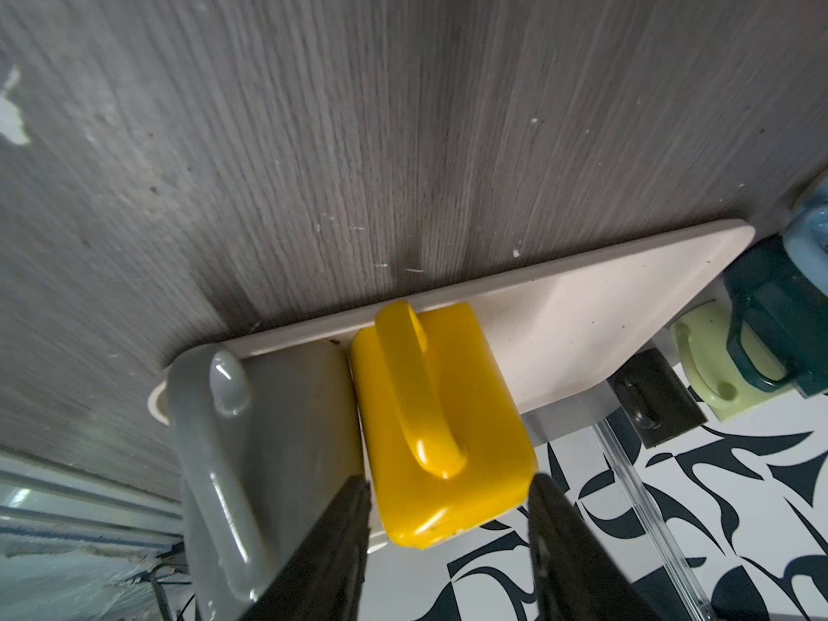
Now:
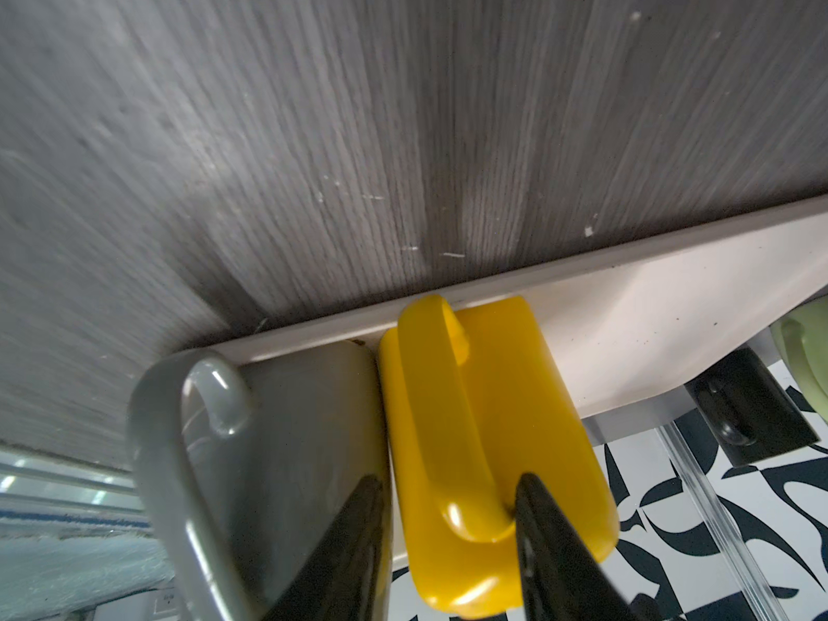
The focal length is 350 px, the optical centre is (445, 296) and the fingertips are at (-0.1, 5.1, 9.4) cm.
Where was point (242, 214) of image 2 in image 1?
[257, 239]
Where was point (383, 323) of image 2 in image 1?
[359, 324]
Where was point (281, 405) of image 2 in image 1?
[272, 394]
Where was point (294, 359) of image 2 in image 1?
[282, 355]
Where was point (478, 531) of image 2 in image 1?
[437, 463]
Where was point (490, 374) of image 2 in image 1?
[444, 363]
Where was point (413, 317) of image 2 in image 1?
[387, 315]
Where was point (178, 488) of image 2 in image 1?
[207, 448]
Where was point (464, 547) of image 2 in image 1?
[425, 487]
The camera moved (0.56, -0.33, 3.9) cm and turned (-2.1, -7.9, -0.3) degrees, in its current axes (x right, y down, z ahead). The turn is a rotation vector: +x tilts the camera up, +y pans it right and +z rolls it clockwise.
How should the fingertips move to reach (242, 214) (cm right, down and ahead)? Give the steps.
Match in image 1: (257, 239)
Lens distortion: small
With the camera's turn undone = (257, 239) rotated by (2.1, 7.9, 0.3) degrees = (315, 229)
Disparity in x = 315 - 242 = 73 px
Pixels from centre = 315 - 445 = -130 px
Depth = (focal length * move right - pixels from centre * move ahead) / disparity = (350 * 0.56 - (-130) * 3.9) / 73 = (196 - (-507)) / 73 = 703 / 73 = 9.6 cm
Right of the camera: about -5.6 cm
Down from the camera: about -2.1 cm
Offset = (right, down, depth) - fingertips = (-5.6, -2.1, 9.6) - (-0.1, 5.1, 9.4) = (-5.5, -7.2, 0.2) cm
Between the fingers? no
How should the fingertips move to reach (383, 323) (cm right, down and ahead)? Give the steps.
Match in image 1: (359, 324)
Lens distortion: small
With the camera's turn undone = (359, 324) rotated by (2.1, 7.9, 0.3) degrees = (409, 310)
Disparity in x = 409 - 383 = 26 px
Pixels from centre = 409 - 445 = -36 px
Depth = (focal length * move right - pixels from centre * move ahead) / disparity = (350 * 0.56 - (-36) * 3.9) / 26 = (196 - (-140.4)) / 26 = 336.4 / 26 = 12.9 cm
Right of the camera = (x - centre x) * depth / focal length = (383 - 445) * 12.9 / 350 = -2.3 cm
Down from the camera = (y - centre y) * depth / focal length = (323 - 296) * 12.9 / 350 = 1.0 cm
Offset = (right, down, depth) - fingertips = (-2.3, 1.0, 12.9) - (-0.1, 5.1, 9.4) = (-2.2, -4.1, 3.5) cm
Between the fingers? no
